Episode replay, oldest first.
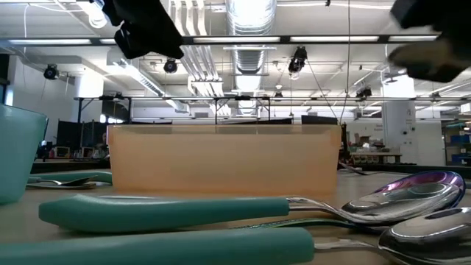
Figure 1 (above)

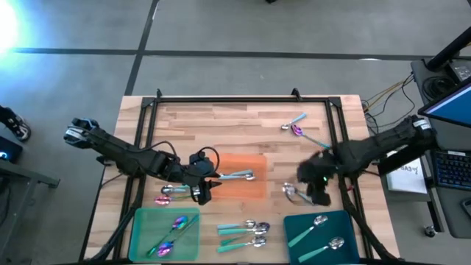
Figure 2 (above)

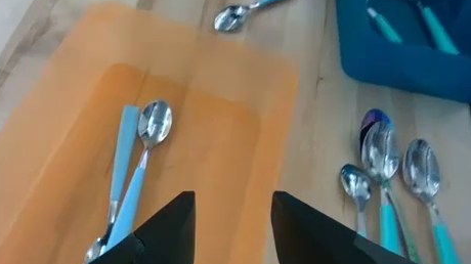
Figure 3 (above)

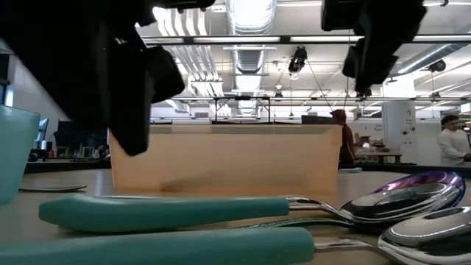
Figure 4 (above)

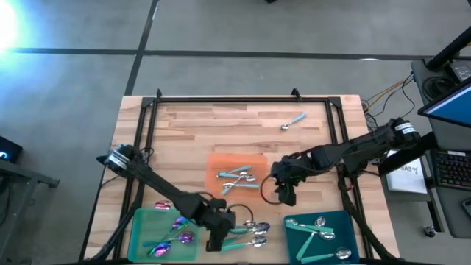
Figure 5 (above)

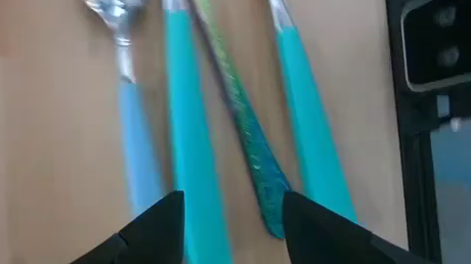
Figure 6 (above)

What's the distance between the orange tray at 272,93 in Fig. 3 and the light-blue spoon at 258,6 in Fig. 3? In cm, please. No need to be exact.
13

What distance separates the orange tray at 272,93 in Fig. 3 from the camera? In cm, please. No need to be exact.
36

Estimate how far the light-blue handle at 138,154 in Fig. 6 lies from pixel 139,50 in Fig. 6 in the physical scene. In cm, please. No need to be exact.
5

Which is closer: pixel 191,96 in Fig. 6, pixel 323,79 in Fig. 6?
pixel 191,96 in Fig. 6

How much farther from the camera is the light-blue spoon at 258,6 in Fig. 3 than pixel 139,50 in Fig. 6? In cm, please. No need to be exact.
27

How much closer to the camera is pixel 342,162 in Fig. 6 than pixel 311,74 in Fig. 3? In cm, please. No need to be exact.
21

